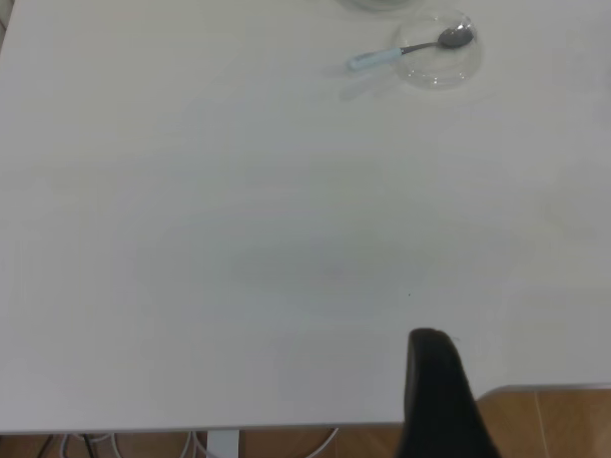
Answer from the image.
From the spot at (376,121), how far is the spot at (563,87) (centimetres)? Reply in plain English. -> Straight-line distance, the spot at (376,121) to the spot at (563,87): 17.6 centimeters.
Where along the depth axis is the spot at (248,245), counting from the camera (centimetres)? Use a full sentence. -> The depth of the spot at (248,245) is 50.6 centimeters.
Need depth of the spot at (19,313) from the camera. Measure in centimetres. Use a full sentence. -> The spot at (19,313) sits 48.6 centimeters from the camera.
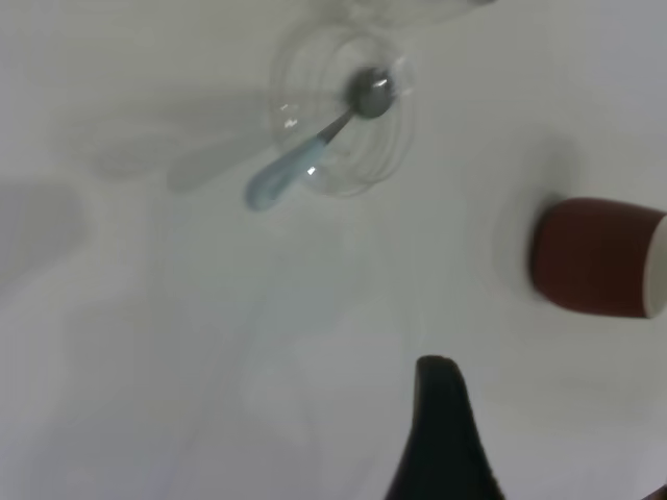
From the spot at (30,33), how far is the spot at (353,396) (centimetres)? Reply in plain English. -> Straight-line distance, the spot at (30,33) to the spot at (353,396): 25.0 centimeters.
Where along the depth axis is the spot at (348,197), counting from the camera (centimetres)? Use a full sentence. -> The depth of the spot at (348,197) is 35.2 centimeters.
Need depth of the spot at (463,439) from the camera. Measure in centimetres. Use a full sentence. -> The spot at (463,439) sits 9.5 centimeters from the camera.
